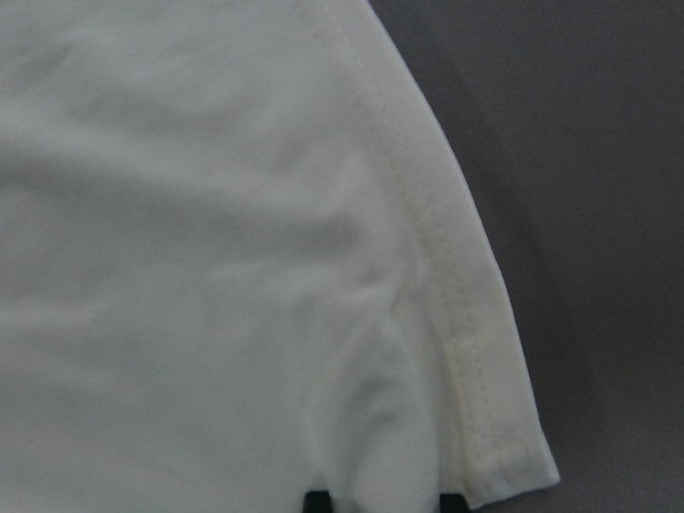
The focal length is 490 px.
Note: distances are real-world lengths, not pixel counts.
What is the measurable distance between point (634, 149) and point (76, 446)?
186 millimetres

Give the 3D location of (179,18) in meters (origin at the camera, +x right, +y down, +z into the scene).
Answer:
(-0.050, -0.071, 0.149)

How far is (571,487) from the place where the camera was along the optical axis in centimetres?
14.6

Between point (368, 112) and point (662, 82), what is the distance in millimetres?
91

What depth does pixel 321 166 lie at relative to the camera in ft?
0.47

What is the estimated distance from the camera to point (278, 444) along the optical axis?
14.4cm

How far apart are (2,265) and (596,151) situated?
179 mm

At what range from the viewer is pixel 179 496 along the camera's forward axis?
14.1 centimetres

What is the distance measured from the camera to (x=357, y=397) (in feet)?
0.47

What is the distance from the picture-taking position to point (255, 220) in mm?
143

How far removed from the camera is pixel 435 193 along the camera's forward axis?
0.14 m

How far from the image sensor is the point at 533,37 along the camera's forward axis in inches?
5.92

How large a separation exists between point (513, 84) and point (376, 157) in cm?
4.8

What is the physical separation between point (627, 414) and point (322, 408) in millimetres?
91

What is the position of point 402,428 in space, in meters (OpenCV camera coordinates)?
(0.017, 0.049, 0.139)

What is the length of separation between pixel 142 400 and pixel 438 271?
0.301 ft

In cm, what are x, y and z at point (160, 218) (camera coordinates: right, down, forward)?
(-5.3, -1.1, 14.3)

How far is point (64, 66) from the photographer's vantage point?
14.3 centimetres
